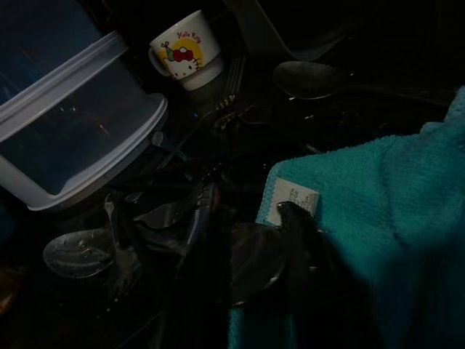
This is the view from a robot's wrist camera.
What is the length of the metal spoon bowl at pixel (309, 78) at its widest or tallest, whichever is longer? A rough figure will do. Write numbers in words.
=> six centimetres
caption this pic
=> A dimly lit dark surface with scattered cutlery, a clear container, a Hello Kitty mug and a teal towel.
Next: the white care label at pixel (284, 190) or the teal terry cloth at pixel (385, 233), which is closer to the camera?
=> the teal terry cloth
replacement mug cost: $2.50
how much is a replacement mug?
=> A replacement mug costs $2.50.
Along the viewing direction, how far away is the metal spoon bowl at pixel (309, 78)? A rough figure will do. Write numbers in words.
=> twenty-four centimetres
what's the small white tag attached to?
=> the teal cloth
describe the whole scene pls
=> It's a very dark shot of a black surface with spoons and forks scattered across it. A clear plastic container with pale rims is on the left, and a small white cup with a cartoon cat print is at the top. A teal terry towel covers much of the right side, and dark gripper-like shapes reach in from the bottom.
